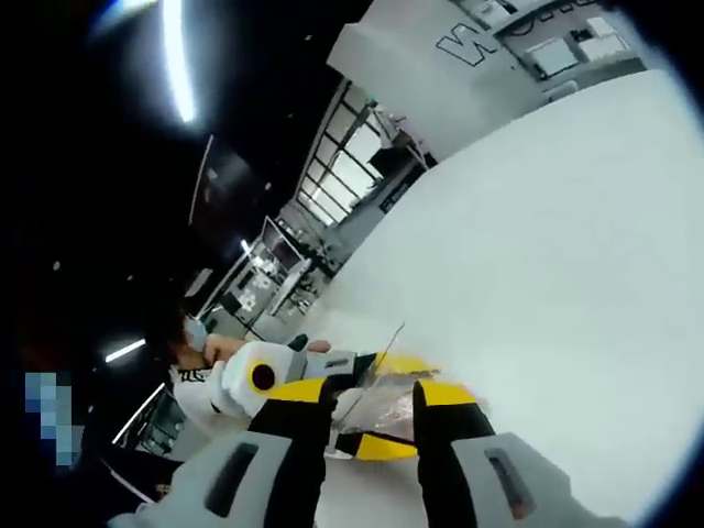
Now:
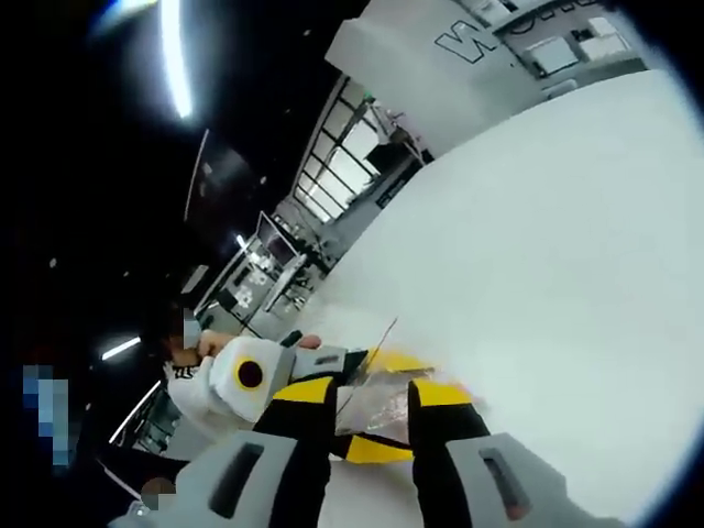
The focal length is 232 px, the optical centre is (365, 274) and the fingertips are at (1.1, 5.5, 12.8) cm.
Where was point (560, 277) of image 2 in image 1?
[559, 281]
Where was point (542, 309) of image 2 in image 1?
[542, 313]
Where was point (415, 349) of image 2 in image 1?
[420, 352]
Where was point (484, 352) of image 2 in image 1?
[486, 355]
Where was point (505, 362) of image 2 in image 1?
[507, 365]
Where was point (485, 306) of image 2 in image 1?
[487, 310]
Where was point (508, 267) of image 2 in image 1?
[509, 272]
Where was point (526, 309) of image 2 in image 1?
[526, 313]
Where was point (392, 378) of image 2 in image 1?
[399, 379]
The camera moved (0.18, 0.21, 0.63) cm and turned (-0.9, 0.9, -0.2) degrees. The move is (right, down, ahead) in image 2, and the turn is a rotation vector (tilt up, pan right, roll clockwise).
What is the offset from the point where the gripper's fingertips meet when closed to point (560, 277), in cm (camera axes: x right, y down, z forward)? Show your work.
Same point in image 1: (559, 281)
Lens distortion: too large to triangulate
Estimated depth ≈ 16.2 cm
Right of the camera ≈ 18.5 cm
Down from the camera ≈ 0.3 cm
From the fingertips = (right, down, depth) - fingertips = (18.5, 0.3, 16.2) - (1.1, 5.5, 12.8) = (17.4, -5.2, 3.4) cm
Would the fingertips close on that exact spot? no
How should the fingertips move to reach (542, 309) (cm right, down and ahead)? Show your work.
Same point in image 1: (542, 313)
Lens distortion: too large to triangulate
Estimated depth ≈ 16.0 cm
Right of the camera ≈ 15.7 cm
Down from the camera ≈ 3.2 cm
From the fingertips = (right, down, depth) - fingertips = (15.7, 3.2, 16.0) - (1.1, 5.5, 12.8) = (14.6, -2.3, 3.2) cm
Would the fingertips close on that exact spot? no
